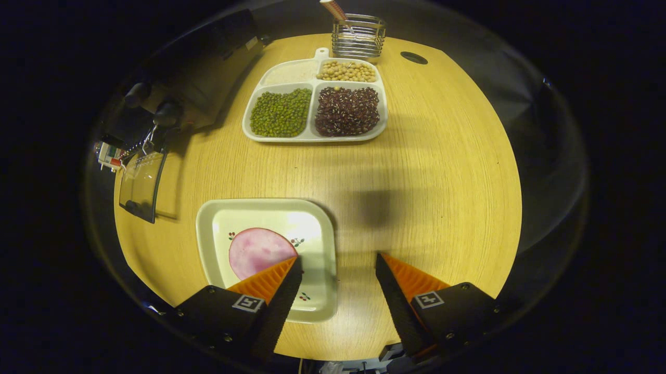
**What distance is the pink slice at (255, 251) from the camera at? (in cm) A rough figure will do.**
14 cm

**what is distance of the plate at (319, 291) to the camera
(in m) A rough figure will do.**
0.14 m

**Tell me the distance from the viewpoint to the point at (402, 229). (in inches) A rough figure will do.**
6 in

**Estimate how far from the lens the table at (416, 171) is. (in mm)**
153 mm

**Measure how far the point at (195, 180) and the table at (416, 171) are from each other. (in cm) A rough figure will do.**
27 cm

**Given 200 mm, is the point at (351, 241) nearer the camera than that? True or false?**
True

